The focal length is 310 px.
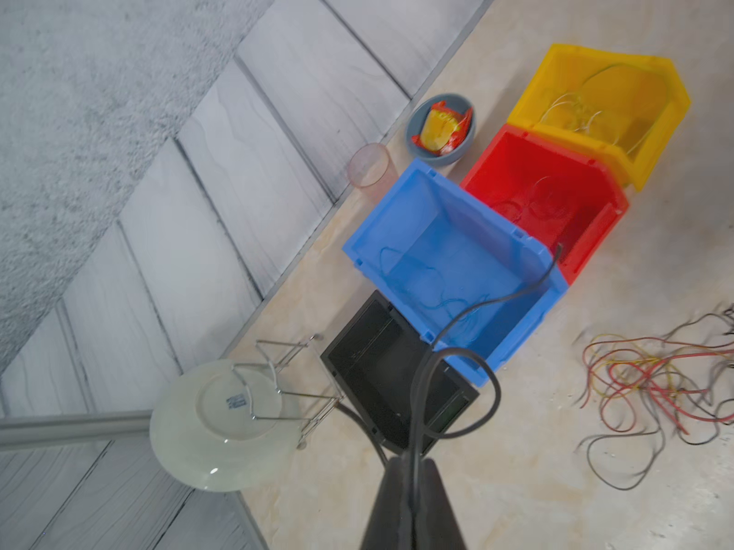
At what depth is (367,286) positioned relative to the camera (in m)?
0.509

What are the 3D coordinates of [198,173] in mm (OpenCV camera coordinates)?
(-216, -123, 440)

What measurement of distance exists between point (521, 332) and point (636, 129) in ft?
0.998

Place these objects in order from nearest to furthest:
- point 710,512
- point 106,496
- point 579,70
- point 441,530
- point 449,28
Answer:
point 441,530, point 710,512, point 579,70, point 106,496, point 449,28

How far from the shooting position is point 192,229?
46.5 cm

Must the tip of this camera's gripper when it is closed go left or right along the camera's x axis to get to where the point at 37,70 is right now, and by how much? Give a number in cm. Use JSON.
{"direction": "left", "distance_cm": 29.5}

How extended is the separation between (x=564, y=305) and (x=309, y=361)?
39.2cm

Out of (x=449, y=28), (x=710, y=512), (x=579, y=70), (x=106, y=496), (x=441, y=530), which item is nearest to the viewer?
(x=441, y=530)

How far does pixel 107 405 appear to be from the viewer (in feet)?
1.641

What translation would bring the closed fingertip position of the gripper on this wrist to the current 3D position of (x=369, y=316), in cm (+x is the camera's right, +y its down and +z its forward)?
(-0.5, 0.2, 34.2)

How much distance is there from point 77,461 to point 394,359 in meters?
0.476

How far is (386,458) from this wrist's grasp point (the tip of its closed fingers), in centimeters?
36.9

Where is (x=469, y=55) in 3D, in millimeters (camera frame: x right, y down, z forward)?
(188, -367, 553)

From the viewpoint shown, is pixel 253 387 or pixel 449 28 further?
pixel 449 28

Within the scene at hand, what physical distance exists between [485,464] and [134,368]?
523 millimetres

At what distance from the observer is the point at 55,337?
16.61 inches

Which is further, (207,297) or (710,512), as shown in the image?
(207,297)

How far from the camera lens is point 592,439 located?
316 millimetres

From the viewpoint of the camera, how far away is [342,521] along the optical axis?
0.421 meters

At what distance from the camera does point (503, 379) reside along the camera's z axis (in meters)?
0.376

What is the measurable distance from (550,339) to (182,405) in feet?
1.496

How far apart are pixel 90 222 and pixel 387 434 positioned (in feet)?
1.348

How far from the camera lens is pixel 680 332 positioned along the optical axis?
30.6cm

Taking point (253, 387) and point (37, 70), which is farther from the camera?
point (253, 387)

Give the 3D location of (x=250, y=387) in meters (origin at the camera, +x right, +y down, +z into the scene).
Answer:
(-0.153, 0.143, 0.429)

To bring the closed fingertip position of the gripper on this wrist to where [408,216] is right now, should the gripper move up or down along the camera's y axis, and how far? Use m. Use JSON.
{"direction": "up", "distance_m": 0.133}

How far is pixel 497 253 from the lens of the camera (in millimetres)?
401
